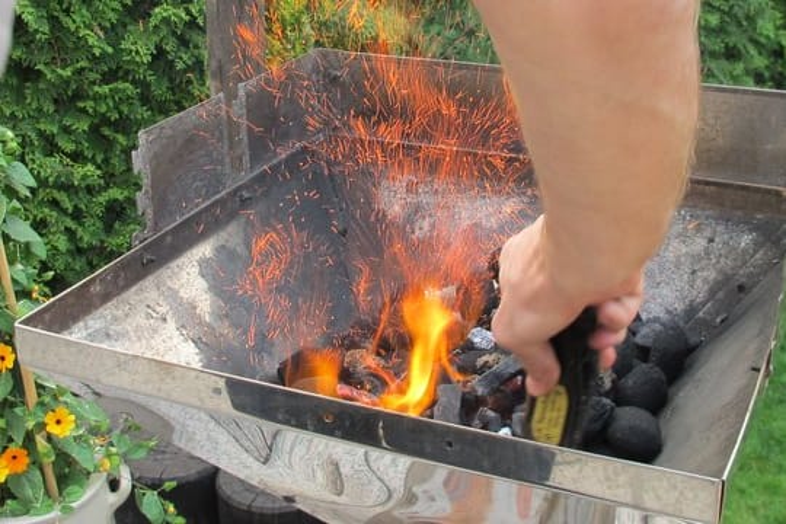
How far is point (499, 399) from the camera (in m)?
2.100
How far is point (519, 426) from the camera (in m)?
1.979
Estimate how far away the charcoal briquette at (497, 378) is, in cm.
209.4
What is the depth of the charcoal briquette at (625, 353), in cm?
228.3
